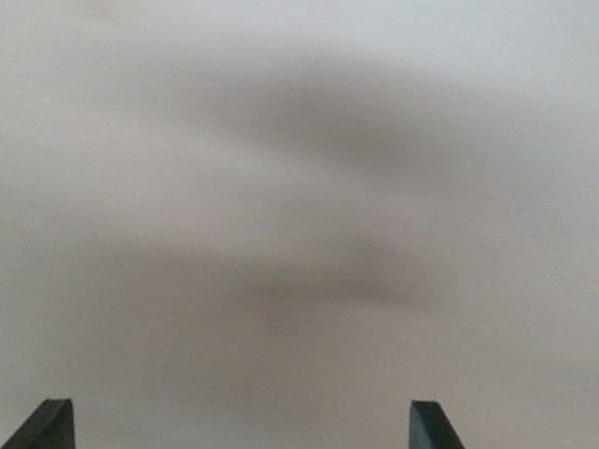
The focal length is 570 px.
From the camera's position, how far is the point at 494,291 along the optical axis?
11.08 inches

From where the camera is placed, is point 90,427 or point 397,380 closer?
point 397,380

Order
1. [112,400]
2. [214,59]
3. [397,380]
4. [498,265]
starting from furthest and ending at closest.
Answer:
[112,400]
[397,380]
[498,265]
[214,59]

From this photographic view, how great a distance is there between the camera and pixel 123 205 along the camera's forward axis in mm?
282

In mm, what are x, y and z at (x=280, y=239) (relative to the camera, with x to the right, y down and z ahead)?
(-10, 7, 281)

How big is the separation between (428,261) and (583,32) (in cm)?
12.1

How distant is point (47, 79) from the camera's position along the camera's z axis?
0.263 meters

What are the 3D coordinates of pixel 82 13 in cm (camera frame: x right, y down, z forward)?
(-9.9, -9.6, 25.1)

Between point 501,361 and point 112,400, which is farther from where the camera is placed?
point 112,400

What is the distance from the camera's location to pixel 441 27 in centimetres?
24.1

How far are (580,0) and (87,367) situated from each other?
0.305 metres

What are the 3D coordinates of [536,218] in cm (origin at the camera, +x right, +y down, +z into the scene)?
(11.0, -0.3, 26.7)

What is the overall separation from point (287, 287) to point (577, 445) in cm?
17.6

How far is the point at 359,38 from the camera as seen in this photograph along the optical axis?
0.245 m

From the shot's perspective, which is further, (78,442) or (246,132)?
(78,442)

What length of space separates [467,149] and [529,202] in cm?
3.8

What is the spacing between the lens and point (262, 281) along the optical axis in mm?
290

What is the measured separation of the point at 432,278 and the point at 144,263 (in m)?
0.146

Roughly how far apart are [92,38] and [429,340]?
0.220 metres

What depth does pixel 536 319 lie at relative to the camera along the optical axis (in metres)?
0.285

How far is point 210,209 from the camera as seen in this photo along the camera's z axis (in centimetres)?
27.9

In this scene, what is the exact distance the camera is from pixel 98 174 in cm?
27.7

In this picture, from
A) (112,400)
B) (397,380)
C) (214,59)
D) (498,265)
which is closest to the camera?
(214,59)
